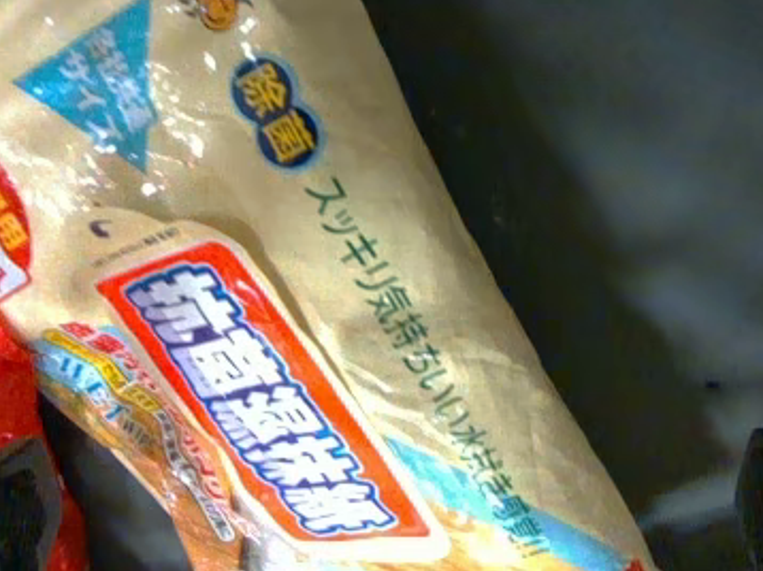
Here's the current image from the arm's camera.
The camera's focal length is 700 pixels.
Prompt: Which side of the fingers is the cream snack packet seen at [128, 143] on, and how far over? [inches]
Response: 2.1 in to the left

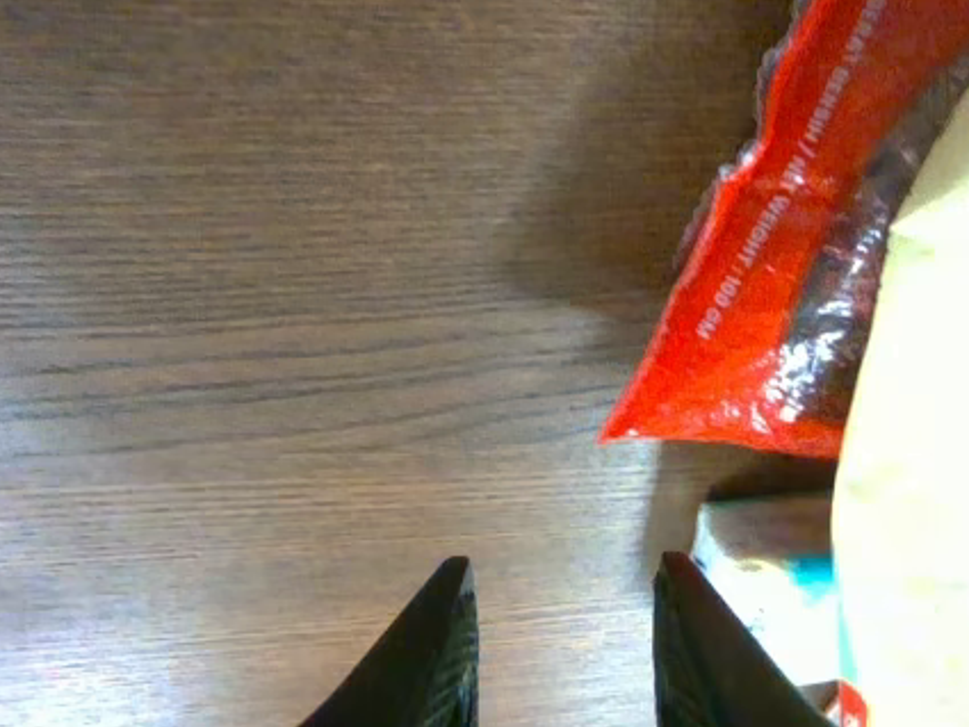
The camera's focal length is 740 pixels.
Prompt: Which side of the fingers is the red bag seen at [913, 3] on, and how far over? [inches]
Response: 2.2 in to the right

